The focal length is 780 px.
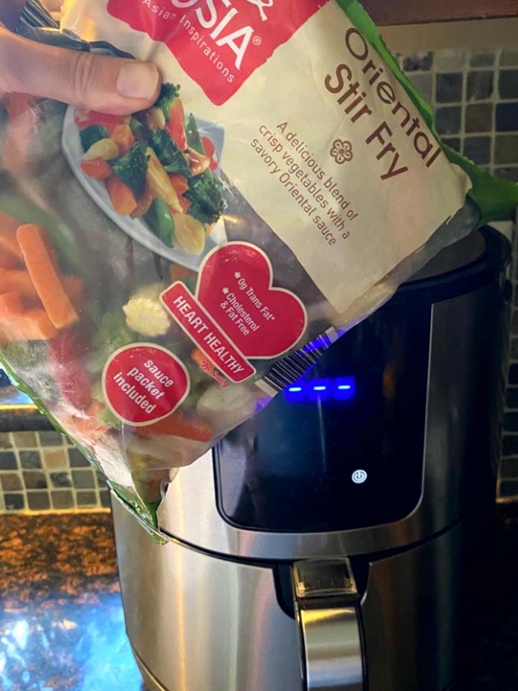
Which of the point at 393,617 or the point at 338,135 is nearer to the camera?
the point at 338,135

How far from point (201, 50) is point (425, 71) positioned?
0.42 meters

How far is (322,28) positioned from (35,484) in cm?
68

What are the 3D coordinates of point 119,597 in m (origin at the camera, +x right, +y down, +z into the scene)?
(-0.14, 0.25, 0.79)

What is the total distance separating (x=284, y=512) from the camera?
0.52 meters

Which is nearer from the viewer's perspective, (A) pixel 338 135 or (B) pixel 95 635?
(A) pixel 338 135

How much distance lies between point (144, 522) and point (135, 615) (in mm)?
198

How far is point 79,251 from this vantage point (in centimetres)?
39

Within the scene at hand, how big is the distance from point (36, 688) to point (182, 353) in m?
0.45

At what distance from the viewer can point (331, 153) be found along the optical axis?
0.37m

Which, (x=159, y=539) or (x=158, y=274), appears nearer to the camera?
(x=158, y=274)

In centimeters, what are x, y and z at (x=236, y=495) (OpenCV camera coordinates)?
(-2, 10, 52)

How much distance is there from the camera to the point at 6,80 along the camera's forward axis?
1.23 feet

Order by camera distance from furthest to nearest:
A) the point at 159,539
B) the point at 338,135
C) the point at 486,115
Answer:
the point at 486,115, the point at 159,539, the point at 338,135

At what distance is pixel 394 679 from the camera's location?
57 cm

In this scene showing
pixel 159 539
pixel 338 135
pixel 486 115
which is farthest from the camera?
pixel 486 115

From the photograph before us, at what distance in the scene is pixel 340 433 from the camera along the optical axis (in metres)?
0.51

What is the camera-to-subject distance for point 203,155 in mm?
372

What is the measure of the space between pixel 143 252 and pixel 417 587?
0.33 metres

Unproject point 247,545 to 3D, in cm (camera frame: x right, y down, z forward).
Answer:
(-1, 14, 53)

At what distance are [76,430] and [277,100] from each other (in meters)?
0.20

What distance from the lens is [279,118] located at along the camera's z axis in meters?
0.36

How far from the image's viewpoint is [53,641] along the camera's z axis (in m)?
0.74
